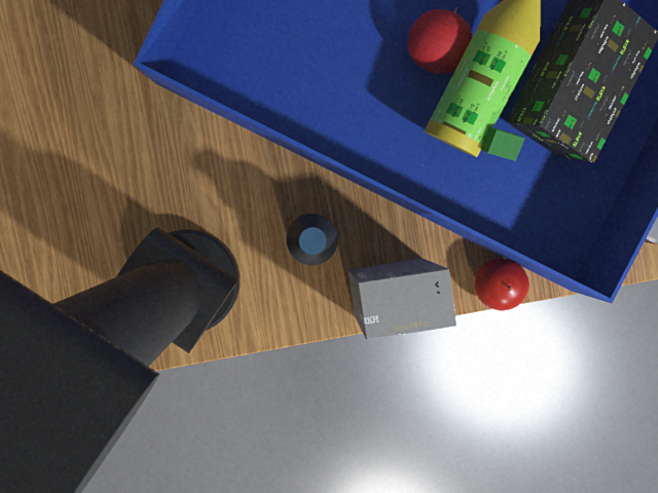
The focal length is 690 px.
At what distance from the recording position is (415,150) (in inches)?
35.27

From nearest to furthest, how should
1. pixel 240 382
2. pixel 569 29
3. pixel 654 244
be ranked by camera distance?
pixel 569 29, pixel 654 244, pixel 240 382

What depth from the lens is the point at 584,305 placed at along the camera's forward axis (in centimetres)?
183.4

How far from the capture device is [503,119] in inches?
35.36

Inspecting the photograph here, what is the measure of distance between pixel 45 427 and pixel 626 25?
77.4 cm

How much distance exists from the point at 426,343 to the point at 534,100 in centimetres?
107.9

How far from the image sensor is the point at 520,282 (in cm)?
85.4

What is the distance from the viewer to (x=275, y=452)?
1.822 meters

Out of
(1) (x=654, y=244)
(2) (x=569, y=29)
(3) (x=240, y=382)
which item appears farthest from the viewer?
(3) (x=240, y=382)

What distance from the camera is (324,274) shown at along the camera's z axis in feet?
2.962

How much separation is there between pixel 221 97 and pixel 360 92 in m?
0.177

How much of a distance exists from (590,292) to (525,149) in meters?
0.210

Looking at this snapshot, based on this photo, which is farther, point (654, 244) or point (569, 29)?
point (654, 244)

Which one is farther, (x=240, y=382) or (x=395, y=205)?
(x=240, y=382)

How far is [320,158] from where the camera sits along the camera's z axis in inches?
30.94

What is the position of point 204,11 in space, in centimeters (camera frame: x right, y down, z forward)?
(-15.8, -29.8, 87.5)

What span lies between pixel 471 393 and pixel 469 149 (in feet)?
3.816

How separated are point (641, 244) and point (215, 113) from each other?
532 millimetres

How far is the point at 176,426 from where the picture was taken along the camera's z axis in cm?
180.7

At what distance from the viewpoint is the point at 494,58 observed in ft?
2.570

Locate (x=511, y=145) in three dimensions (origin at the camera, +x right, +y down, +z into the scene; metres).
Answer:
(0.209, -0.116, 0.805)

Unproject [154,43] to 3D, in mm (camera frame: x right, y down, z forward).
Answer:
(-198, -231, 784)

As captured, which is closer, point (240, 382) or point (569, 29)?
point (569, 29)
